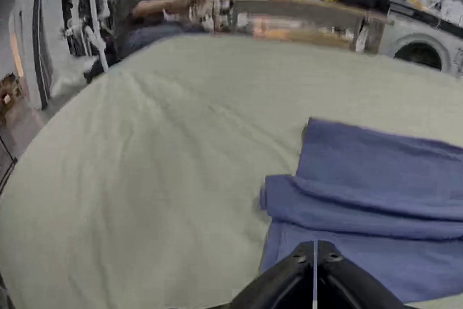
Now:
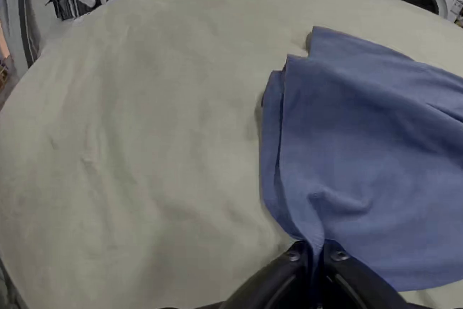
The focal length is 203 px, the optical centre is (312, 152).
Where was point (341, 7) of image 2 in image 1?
[345, 111]
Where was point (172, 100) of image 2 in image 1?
[181, 297]
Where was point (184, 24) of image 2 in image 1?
[174, 165]
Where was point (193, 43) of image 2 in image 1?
[186, 208]
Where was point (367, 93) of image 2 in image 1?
out of view
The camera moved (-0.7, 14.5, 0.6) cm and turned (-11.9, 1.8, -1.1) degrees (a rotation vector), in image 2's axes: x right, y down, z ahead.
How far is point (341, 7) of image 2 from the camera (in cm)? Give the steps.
In image 1: (345, 111)
Lens distortion: too large to triangulate
Depth by eye ~ 34.5 cm
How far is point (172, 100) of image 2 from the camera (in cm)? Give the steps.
In image 1: (181, 297)
Lens distortion: too large to triangulate
Depth by eye ~ 14.2 cm
